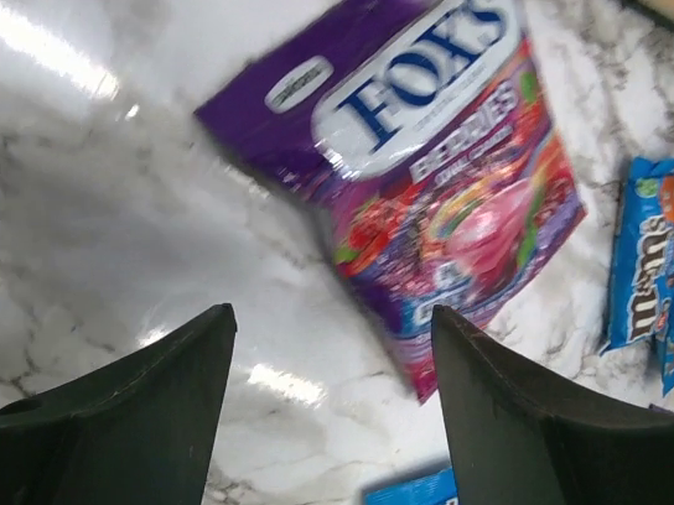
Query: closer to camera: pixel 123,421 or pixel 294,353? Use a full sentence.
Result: Between pixel 123,421 and pixel 294,353, the one more in the foreground is pixel 123,421.
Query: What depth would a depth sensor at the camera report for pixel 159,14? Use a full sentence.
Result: Along the camera's viewing axis, pixel 159,14 is 5.8in out.
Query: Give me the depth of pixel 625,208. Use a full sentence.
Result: From the lens, pixel 625,208 is about 11.4in away.
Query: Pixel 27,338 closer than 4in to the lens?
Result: No.
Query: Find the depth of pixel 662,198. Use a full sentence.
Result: The camera is separated from pixel 662,198 by 11.3in.
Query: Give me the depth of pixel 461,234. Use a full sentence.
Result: Seen from the camera, pixel 461,234 lies at a depth of 7.5in.
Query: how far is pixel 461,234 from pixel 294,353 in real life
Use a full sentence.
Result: distance from pixel 294,353 to pixel 461,234 is roughly 3.3in
